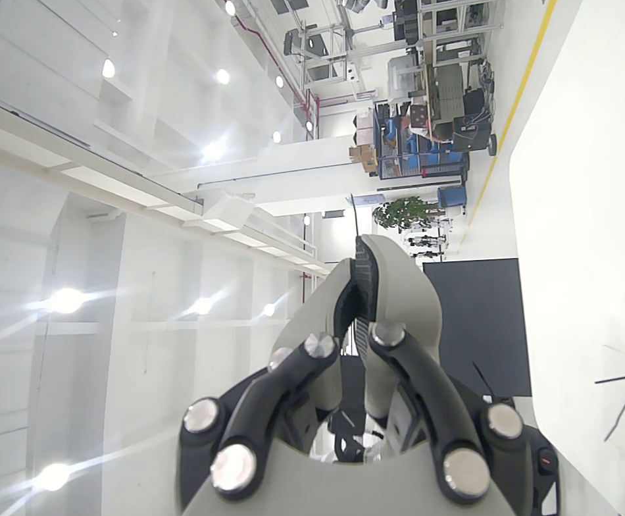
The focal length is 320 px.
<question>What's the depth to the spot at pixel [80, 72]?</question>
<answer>114.4 inches</answer>
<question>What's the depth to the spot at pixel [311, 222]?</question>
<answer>251.2 inches</answer>
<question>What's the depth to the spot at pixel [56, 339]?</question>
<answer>112.1 inches</answer>
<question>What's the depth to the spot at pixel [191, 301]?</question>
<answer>158.7 inches</answer>
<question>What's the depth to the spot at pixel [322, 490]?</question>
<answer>2.2 inches</answer>
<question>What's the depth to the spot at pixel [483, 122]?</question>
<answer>139.8 inches</answer>
